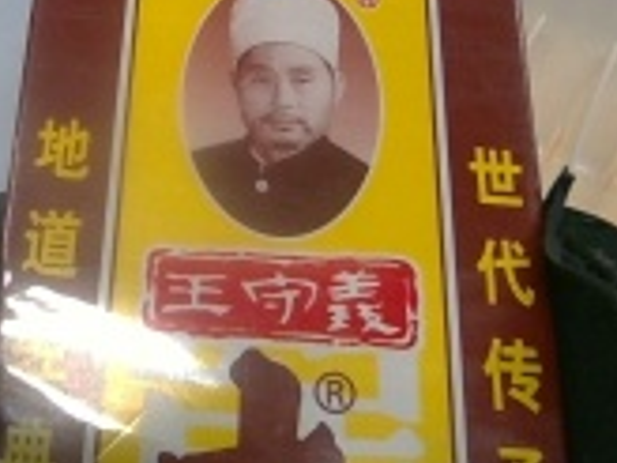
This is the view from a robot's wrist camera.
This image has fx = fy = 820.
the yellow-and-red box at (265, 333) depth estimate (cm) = 7.3
